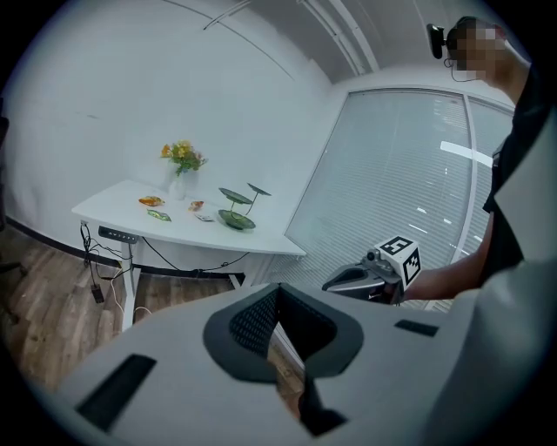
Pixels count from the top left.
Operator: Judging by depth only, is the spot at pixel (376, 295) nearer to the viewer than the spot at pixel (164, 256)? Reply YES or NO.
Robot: YES
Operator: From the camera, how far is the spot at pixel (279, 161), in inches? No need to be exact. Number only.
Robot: 40
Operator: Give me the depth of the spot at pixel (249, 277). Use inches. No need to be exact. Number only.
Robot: 43
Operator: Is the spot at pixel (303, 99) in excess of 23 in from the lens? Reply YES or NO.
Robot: YES
